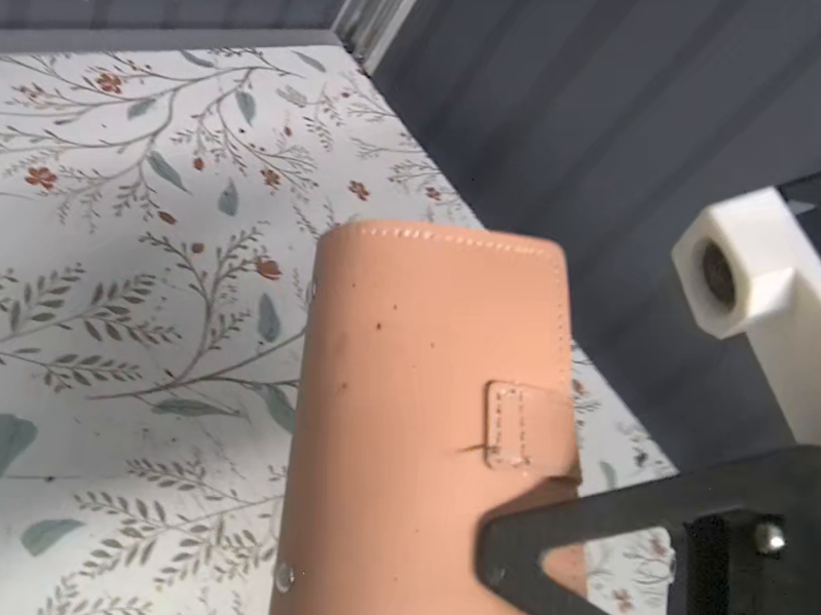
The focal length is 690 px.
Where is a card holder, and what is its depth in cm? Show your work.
Location: (422, 444)
Endpoints: (294, 430), (580, 467)
Size in the image = sqrt((580 - 294)^2 + (467 - 430)^2) = 288 px
Real size ≈ 7.5 cm
Distance = focal length * real size / size in the image = 690 * 7.5 / 288 = 18.0 cm
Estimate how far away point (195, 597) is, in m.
0.284
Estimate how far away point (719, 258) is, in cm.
20.1
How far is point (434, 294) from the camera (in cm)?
18.7
